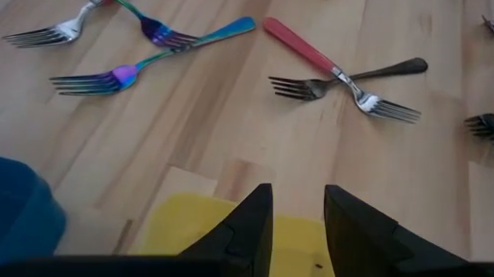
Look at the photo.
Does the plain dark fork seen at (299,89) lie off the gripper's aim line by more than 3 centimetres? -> nope
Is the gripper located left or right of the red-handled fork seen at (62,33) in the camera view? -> right
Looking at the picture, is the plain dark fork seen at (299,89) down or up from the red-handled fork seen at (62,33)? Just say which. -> down
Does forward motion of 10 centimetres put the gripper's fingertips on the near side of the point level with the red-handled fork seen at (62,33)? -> yep
